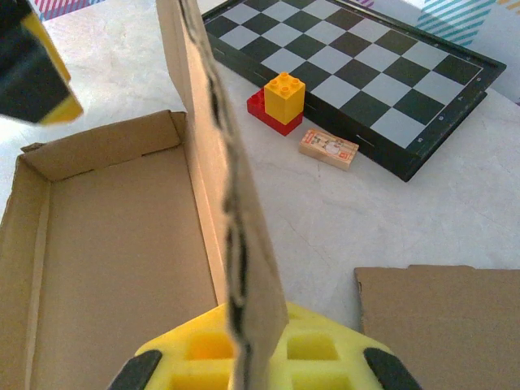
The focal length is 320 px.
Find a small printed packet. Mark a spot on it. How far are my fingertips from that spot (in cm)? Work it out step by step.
Where the fingertips would meet: pixel (261, 316), depth ≈ 9.3 cm
Small printed packet: pixel (329, 148), depth ≈ 34.8 cm
Forward = object depth - fingertip depth = 34.8 - 9.3 = 25.5 cm
Right of the fingertips ≈ 7.8 cm
Down from the fingertips ≈ -8.7 cm
Distance = √(forward² + right² + down²) = √(25.5² + 7.8² + (-8.7)²) = 28.0 cm
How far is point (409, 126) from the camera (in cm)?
32.3
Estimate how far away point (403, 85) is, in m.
0.354
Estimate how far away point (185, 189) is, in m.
0.349
